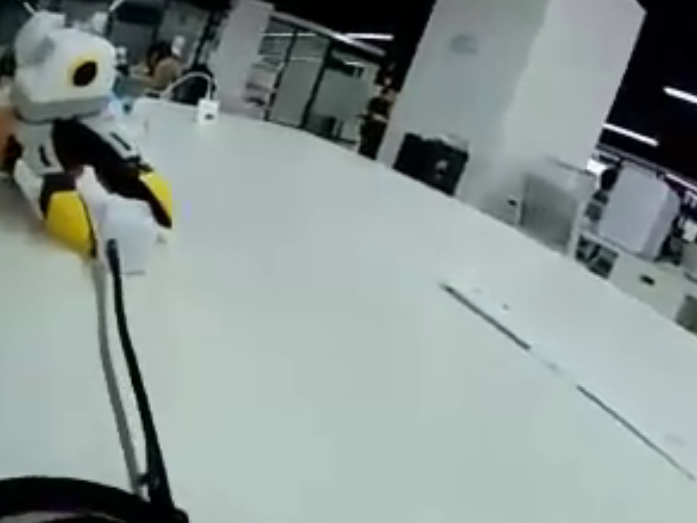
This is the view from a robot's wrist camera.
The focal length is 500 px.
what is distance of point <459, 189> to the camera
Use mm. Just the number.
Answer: 3052
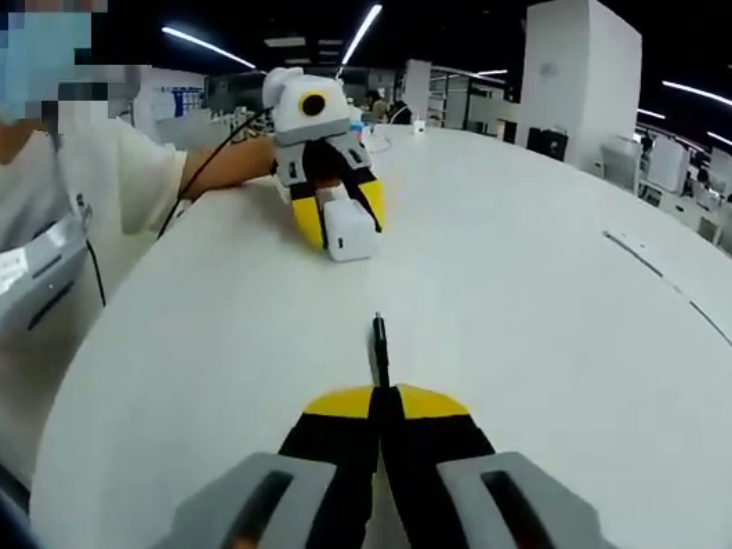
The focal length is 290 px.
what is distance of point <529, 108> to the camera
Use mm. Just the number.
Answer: 2559
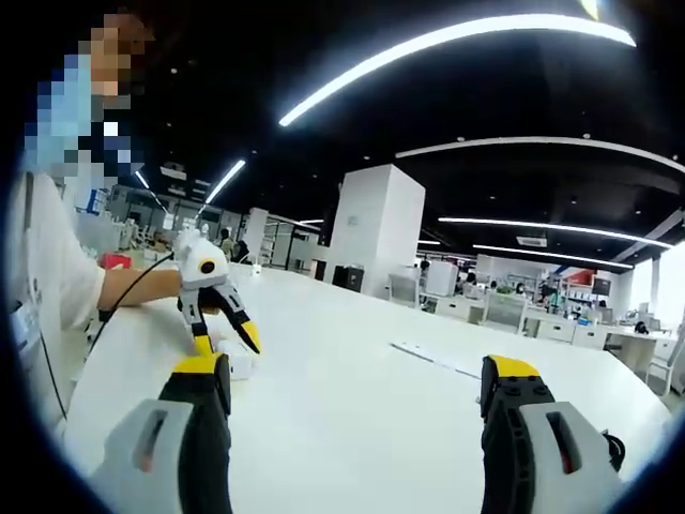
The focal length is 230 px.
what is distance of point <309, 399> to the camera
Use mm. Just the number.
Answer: 235
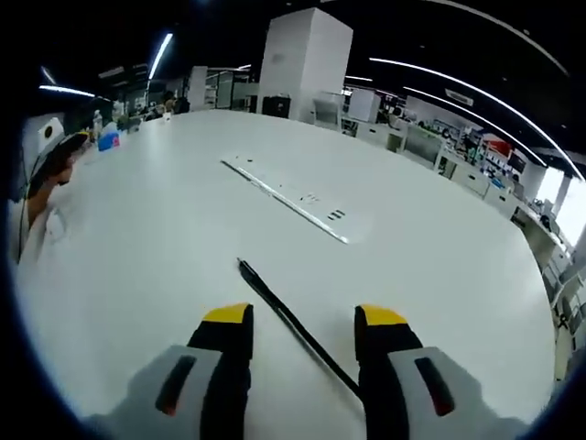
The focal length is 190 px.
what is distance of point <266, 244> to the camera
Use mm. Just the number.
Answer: 181
